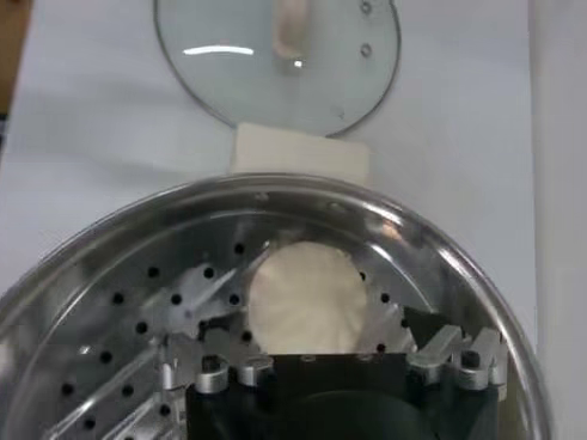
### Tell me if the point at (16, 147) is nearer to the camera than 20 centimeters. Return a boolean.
false

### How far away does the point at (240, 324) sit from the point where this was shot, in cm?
about 25.0 centimeters

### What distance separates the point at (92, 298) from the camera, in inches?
about 8.9 inches

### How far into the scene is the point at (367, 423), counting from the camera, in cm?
about 12.1 centimeters

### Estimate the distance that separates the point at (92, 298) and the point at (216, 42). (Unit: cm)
about 31.9 centimeters

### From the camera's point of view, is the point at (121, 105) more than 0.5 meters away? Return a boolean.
false

